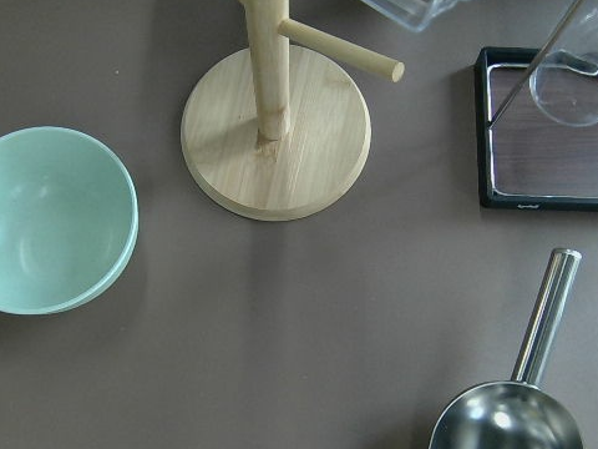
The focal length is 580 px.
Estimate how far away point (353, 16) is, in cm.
48.9
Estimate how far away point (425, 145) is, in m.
0.460
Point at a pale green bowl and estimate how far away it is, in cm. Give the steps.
Pixel: (37, 213)
Edge pixels: (38, 127), (38, 313)
Apparent size = 313 - 127 = 186 px
True size ≈ 13.1 cm
Depth = focal length * true size / apparent size = 580 * 13.1 / 186 = 40.8 cm
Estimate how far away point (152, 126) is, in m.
0.466
